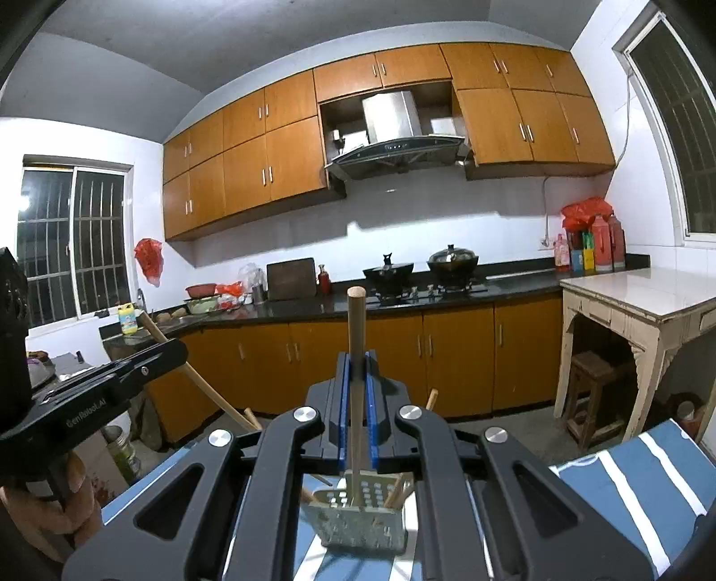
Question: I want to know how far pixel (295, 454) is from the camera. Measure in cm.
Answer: I'd estimate 6.2 centimeters.

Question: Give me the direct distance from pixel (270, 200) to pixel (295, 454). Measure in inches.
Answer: About 72.9 inches, straight-line.

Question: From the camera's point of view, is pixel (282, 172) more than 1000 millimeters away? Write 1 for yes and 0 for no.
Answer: 1

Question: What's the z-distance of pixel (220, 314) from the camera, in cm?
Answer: The depth is 186.0 centimeters.

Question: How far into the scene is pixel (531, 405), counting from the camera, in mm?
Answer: Pixel (531, 405) sits about 1334 millimeters away.

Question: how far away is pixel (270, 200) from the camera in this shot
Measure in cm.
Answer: 170.8 centimeters or so.

